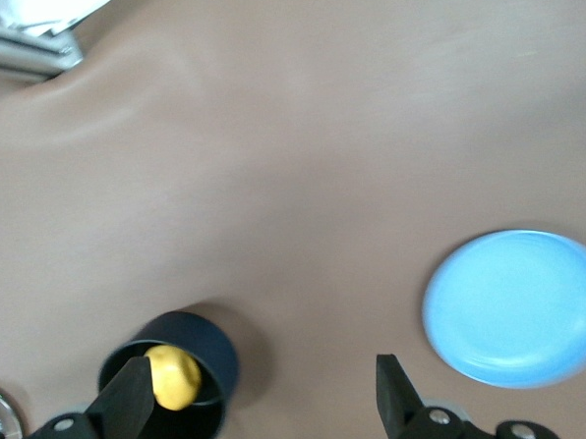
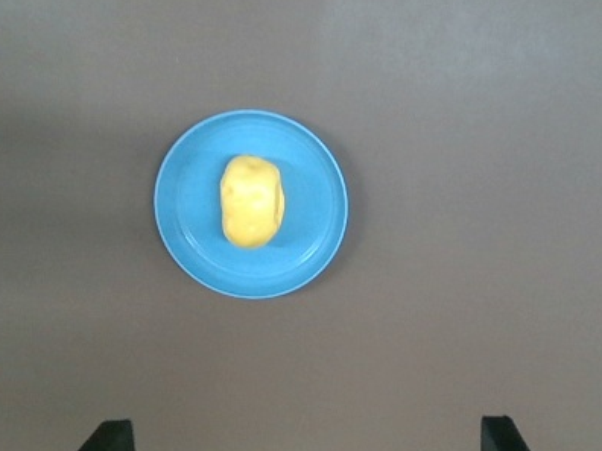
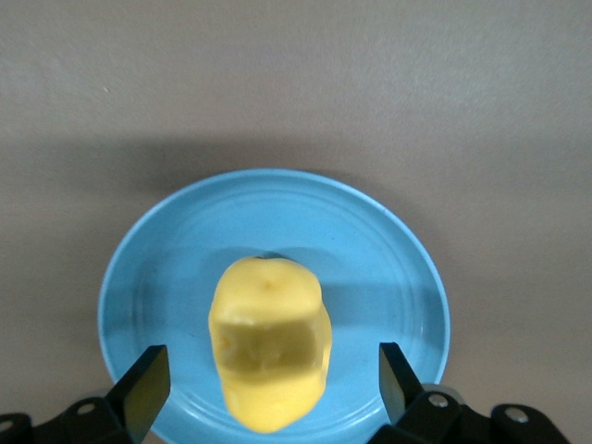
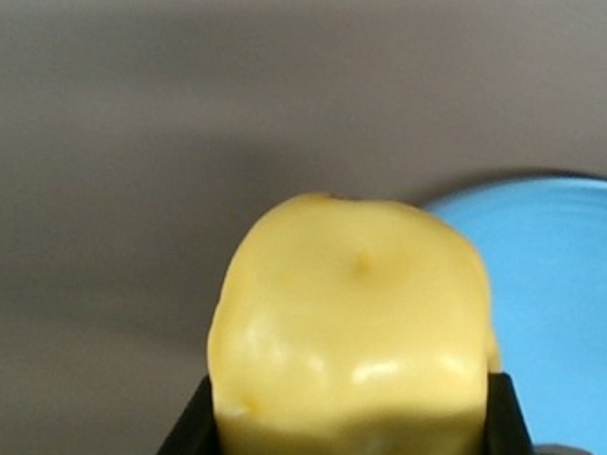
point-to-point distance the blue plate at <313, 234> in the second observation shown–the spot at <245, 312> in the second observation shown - 12cm.
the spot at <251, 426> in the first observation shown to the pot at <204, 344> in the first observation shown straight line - 19cm.
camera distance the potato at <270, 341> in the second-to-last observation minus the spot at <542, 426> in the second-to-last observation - 9cm.
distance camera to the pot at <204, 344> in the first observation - 49cm.
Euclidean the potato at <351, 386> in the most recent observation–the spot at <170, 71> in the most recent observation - 19cm.
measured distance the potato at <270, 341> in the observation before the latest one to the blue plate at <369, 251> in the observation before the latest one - 8cm.
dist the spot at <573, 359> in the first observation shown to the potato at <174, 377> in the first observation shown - 49cm.
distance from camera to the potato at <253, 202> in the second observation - 58cm.
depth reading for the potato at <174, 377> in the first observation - 48cm.
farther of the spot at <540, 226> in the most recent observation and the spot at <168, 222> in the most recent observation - The spot at <168, 222> in the most recent observation.
